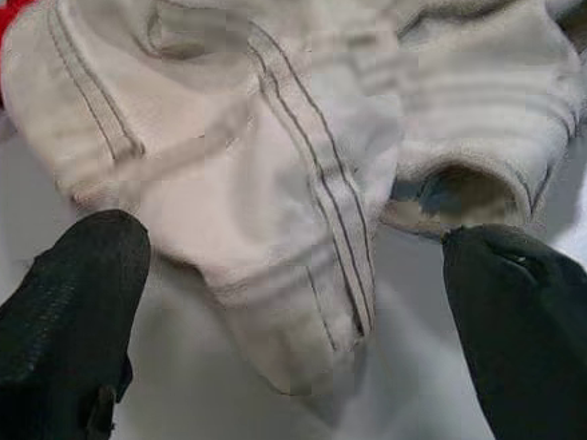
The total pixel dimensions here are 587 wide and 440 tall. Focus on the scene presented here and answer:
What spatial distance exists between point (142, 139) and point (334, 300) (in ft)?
0.304

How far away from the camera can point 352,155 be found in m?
0.155

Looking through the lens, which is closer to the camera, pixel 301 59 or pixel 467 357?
pixel 467 357

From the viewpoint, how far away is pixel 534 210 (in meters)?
0.170

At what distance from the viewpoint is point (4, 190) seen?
26.9 cm

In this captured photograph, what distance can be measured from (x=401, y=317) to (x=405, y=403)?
0.027 m

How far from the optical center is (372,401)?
15.4 centimetres

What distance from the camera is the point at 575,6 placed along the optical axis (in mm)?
191

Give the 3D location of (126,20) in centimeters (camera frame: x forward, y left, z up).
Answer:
(21.2, 6.7, 8.0)

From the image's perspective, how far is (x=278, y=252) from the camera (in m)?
0.144

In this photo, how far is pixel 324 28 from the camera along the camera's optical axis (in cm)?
18.5

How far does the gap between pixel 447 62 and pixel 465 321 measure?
11.1 cm

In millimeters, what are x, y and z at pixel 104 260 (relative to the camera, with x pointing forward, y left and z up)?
(79, 28, -6)

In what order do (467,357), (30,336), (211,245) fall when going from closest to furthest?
(30,336), (467,357), (211,245)

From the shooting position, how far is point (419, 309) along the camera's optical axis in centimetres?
17.1

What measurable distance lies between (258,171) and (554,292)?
98 mm

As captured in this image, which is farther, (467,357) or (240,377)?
(240,377)

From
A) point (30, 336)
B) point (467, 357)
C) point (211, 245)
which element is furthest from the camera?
point (211, 245)

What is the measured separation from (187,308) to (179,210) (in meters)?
0.043

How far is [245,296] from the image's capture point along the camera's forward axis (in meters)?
0.139

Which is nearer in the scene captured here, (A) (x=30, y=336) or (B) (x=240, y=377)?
(A) (x=30, y=336)

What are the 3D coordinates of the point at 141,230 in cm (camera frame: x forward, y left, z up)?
(10.3, 2.9, -0.2)

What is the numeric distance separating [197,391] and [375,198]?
0.258 feet
